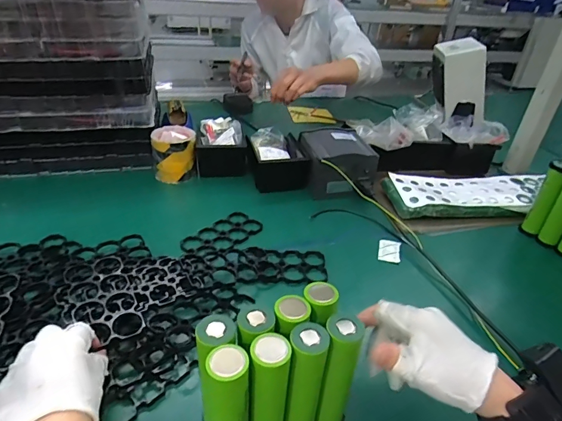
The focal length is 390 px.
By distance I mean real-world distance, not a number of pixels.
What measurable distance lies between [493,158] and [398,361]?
68.5 centimetres

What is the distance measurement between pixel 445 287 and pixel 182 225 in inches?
17.80

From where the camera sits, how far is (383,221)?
692 millimetres

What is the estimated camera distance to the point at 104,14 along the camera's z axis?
0.676 m

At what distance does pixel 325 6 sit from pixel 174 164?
767 millimetres

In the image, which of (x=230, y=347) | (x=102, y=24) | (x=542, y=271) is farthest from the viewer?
(x=102, y=24)

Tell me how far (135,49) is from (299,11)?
69.1cm

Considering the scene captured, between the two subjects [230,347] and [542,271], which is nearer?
[230,347]

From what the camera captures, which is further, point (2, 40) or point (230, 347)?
point (2, 40)

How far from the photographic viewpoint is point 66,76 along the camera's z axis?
0.704 meters

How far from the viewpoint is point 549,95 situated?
0.770m

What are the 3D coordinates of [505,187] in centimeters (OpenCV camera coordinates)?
(43.6, -4.5, 75.3)

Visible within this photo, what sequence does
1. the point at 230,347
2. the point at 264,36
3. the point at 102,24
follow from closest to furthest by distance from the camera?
the point at 230,347, the point at 102,24, the point at 264,36

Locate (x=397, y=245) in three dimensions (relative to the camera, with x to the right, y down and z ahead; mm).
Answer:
(194, 58, 647)

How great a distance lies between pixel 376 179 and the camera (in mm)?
798

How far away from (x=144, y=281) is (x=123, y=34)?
465 mm

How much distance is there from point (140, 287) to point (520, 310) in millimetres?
565

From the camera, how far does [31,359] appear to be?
0.356 m

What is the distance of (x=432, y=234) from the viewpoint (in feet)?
2.223

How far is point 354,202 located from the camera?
29.18 inches

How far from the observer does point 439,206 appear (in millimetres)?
702

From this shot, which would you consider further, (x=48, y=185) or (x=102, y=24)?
(x=48, y=185)

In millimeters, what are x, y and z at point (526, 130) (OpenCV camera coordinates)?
(511, -166, 806)
